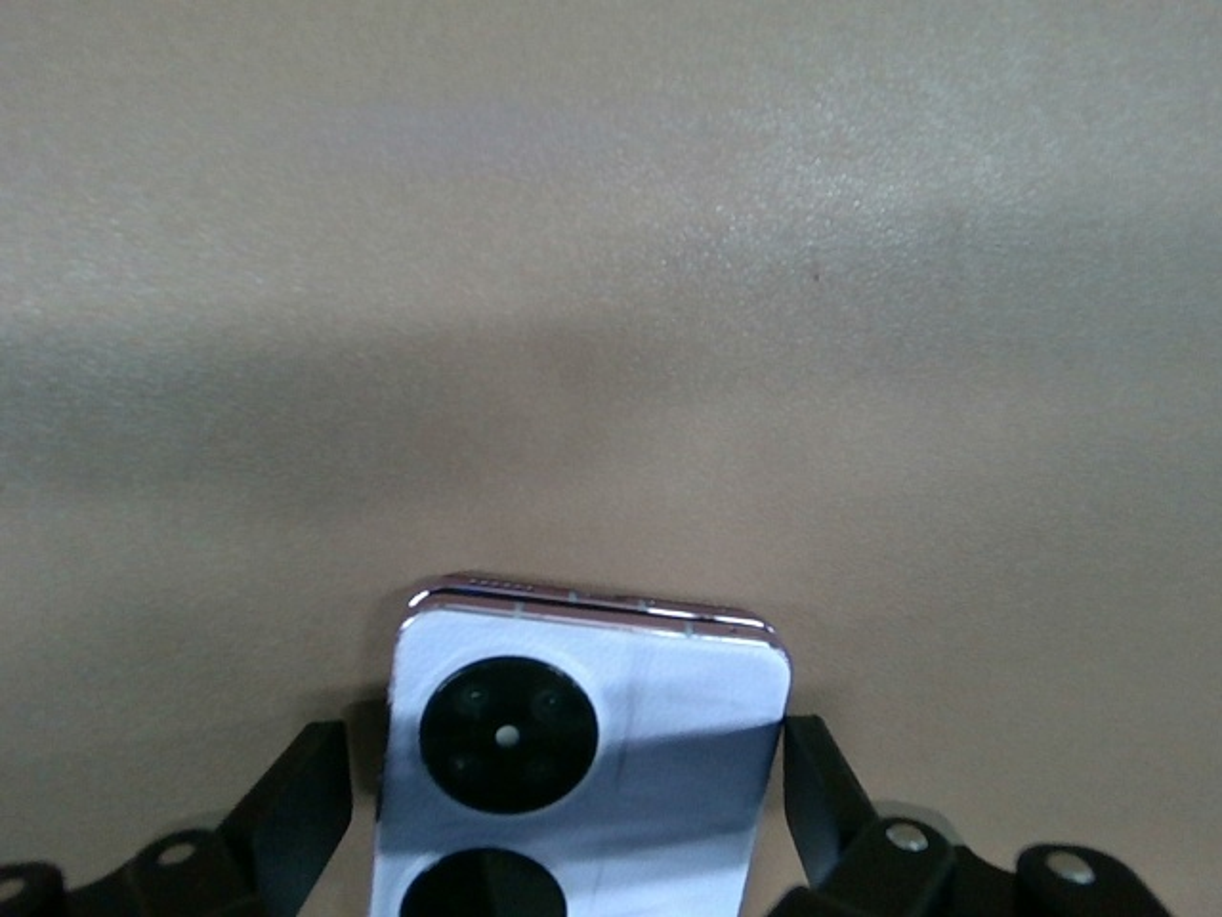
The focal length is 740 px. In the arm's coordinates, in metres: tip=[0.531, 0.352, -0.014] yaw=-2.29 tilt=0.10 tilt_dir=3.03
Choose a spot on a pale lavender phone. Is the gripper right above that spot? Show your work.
Pale lavender phone: at (648, 679)
Going straight down, the gripper lands at: (567, 730)
Error right in the picture ≈ 0.015 m
Error up in the picture ≈ 0.025 m
Picture right, in the arm's axes = (cos(yaw), sin(yaw)) = (cos(-2.29), sin(-2.29)) = (-0.659, -0.752)
Picture up, in the arm's axes = (-sin(yaw), cos(yaw)) = (0.752, -0.659)
Move = error right * picture right + error up * picture up = 0.015 * (-0.659, -0.752) + 0.025 * (0.752, -0.659) = (0.009, -0.028) m
New position = tip + move = (0.531, 0.352) + (0.009, -0.028) = (0.540, 0.324) m
Length of the move = sqrt(0.009^2 + (-0.028)^2) = 0.029 m
Lined up (within 0.02 m)? 0.029 >= 0.02, so no
